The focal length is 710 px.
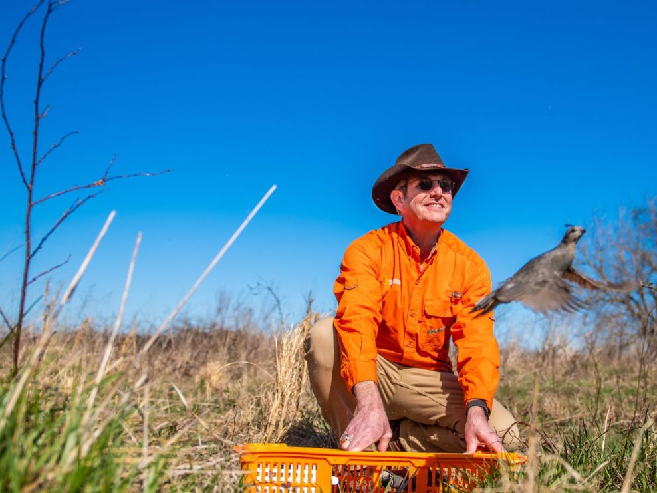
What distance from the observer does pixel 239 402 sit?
18.1 feet

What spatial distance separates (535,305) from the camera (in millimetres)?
2597

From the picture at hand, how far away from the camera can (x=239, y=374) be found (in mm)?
8447

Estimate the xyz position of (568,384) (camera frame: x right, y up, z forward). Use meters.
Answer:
(2.82, -1.63, 8.04)

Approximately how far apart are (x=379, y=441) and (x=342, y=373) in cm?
39

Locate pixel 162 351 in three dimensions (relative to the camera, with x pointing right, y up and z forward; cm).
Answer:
(-214, -138, 957)

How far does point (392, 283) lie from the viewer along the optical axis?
3866 mm

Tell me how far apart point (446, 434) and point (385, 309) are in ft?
2.70

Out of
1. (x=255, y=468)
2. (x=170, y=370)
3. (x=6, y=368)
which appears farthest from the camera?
(x=170, y=370)

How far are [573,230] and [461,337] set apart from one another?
119cm

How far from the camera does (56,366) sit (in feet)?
10.2

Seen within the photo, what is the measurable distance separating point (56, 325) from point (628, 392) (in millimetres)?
6086

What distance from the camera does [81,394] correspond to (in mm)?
2199

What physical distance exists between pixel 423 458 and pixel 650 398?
3918 millimetres

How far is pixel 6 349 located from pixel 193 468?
12.9 feet

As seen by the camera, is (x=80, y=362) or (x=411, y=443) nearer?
(x=411, y=443)

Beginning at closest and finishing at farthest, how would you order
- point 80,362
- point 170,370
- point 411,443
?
1. point 411,443
2. point 80,362
3. point 170,370

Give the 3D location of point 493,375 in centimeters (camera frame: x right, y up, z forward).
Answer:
(84, -65, 349)

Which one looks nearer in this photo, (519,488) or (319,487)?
(519,488)

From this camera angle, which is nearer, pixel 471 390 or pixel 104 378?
pixel 104 378

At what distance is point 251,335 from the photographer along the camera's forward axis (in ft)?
35.0

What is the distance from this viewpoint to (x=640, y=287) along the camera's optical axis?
254 cm

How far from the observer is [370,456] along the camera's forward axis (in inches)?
114
